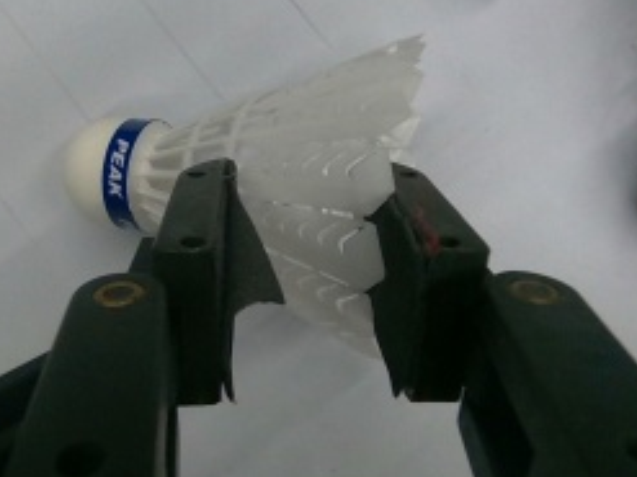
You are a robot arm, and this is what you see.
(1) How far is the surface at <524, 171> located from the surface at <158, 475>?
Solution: 12.8 cm.
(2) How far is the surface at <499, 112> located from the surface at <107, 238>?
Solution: 10.6 cm.
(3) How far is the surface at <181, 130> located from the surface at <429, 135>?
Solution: 6.7 cm.
